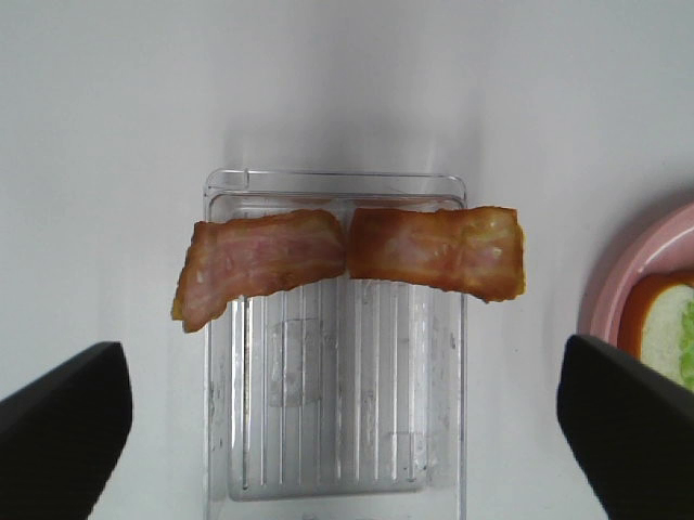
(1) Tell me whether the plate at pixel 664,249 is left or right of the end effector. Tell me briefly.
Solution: Looks like right.
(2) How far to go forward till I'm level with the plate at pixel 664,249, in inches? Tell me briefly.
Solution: 8.1 inches or so.
